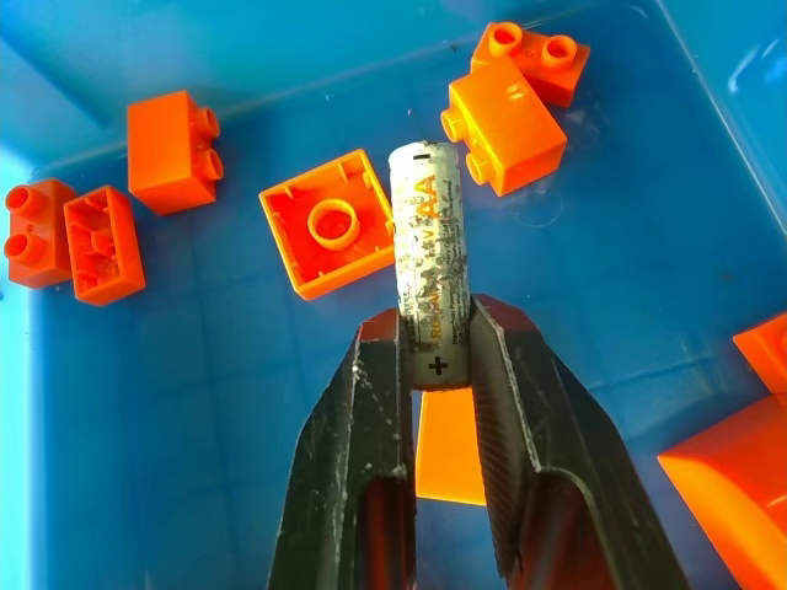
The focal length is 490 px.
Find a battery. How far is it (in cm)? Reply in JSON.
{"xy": [428, 272], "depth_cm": 9.4}
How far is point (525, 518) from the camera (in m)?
0.06
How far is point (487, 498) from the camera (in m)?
0.08
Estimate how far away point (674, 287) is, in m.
0.12
